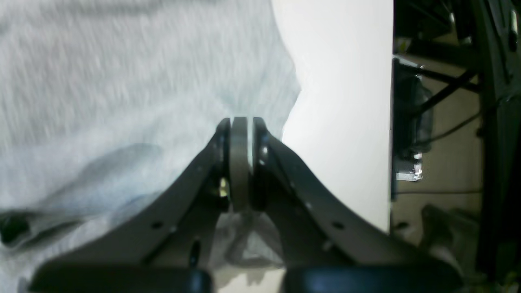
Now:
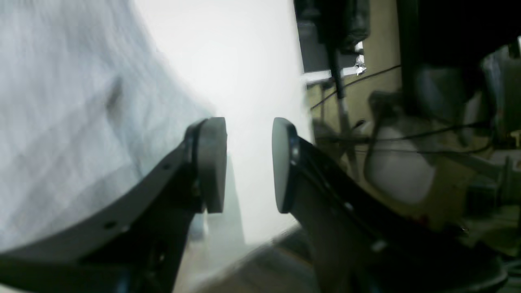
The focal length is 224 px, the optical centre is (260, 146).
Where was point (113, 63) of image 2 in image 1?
hidden
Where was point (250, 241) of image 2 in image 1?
out of view
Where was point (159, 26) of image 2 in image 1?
hidden
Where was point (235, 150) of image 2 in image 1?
hidden
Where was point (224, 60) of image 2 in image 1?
hidden
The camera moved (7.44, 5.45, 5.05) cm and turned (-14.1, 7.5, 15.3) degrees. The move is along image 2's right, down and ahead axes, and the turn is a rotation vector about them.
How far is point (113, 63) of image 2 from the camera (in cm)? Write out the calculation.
In image 1: hidden, so can't triangulate
Depth by eye ≈ 15.8 cm
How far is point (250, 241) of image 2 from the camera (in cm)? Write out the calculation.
In image 1: out of view, so can't triangulate
Depth by eye ≈ 23.0 cm
